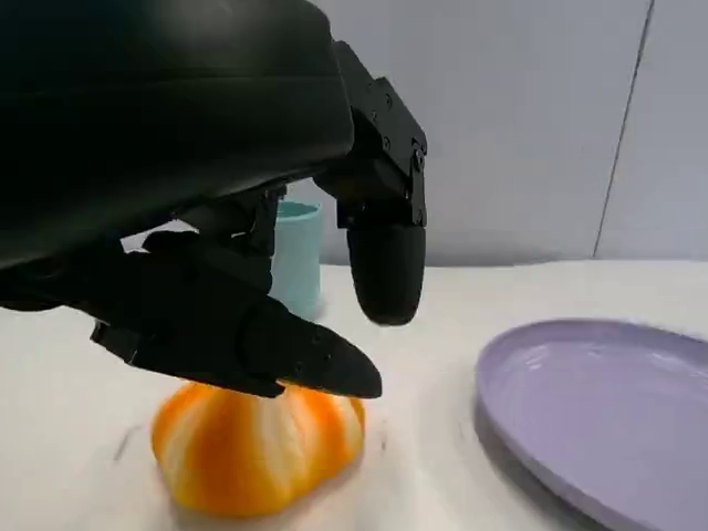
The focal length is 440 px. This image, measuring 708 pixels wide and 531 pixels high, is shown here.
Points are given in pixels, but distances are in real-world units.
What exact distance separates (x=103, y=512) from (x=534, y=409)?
0.23m

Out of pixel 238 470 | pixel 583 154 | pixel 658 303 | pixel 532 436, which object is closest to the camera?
pixel 238 470

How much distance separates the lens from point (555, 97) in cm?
48.4

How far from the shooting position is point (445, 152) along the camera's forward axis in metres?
0.51

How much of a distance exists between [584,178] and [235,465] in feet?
1.65

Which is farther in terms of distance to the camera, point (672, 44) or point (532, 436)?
point (672, 44)

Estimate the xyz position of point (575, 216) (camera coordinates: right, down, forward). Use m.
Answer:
(0.266, -0.063, 0.535)

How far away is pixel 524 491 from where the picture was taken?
204 millimetres

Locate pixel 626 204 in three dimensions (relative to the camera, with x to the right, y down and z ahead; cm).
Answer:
(32.5, -7.7, 52.7)

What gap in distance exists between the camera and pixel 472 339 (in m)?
0.35

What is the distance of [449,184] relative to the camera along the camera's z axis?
1.722 feet

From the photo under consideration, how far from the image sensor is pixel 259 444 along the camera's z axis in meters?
0.18

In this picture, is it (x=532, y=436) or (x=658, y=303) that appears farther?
(x=658, y=303)

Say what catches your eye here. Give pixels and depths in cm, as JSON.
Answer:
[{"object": "teal mug", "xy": [297, 254], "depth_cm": 35.8}, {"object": "lavender plate", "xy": [607, 409], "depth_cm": 25.6}]

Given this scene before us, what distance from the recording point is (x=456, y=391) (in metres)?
0.28

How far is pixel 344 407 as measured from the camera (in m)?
0.22

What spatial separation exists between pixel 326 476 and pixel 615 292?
36.7cm

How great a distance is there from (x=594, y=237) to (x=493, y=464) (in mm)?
419
